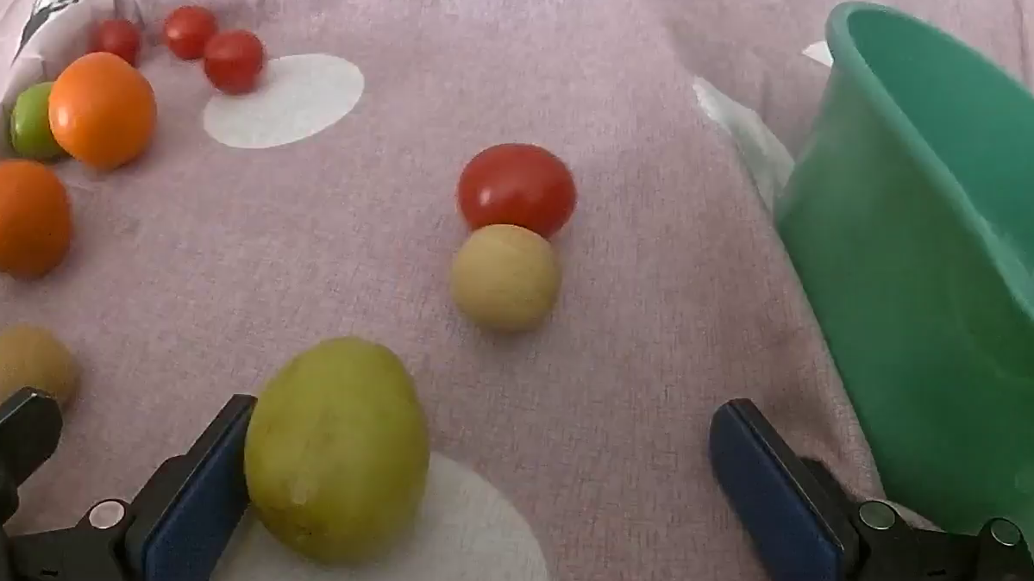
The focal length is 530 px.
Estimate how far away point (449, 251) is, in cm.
14.9
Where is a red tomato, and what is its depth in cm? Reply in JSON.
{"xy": [510, 184], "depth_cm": 13.0}
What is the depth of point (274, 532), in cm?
7.7
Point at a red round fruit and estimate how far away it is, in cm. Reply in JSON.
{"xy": [190, 28], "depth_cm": 21.1}
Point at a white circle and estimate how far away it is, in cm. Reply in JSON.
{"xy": [310, 94], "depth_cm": 20.2}
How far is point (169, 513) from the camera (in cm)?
6.5
